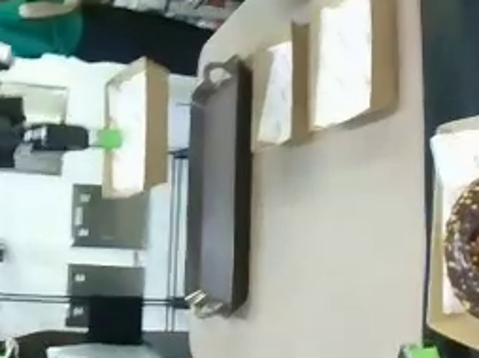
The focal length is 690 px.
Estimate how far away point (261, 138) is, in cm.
89.9
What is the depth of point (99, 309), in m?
2.662
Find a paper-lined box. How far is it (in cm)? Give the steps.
Location: (136, 93)
Endpoints: (134, 193), (137, 61)
Span in the image = √((137 - 134)² + (193 - 61)²) = 132 px
True span ≈ 14.9 cm
Distance = focal length · true span / span in the image = 690 · 14.9 / 132 = 77.9 cm
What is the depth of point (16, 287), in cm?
422.4
